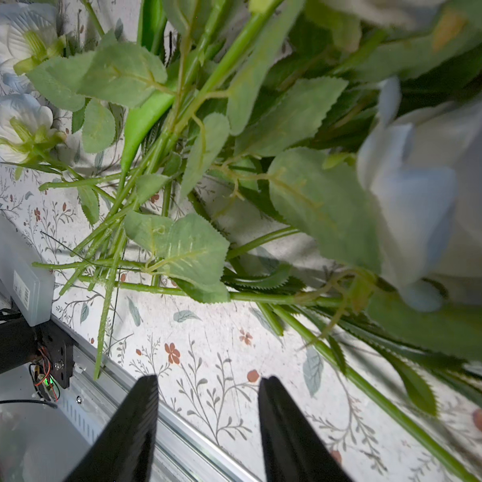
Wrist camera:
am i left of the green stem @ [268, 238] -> Yes
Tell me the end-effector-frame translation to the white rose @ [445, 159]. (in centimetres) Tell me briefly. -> Move 6.4 centimeters right, 7.2 centimeters up and 1.3 centimeters forward.
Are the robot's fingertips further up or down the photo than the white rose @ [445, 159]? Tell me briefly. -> In the photo, the robot's fingertips appear further down.
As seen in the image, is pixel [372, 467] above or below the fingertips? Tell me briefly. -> In the image, pixel [372, 467] is below the fingertips.
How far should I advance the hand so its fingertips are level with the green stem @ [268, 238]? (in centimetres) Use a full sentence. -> The along-axis distance from the fingertips to the green stem @ [268, 238] works out to 9.0 centimeters.
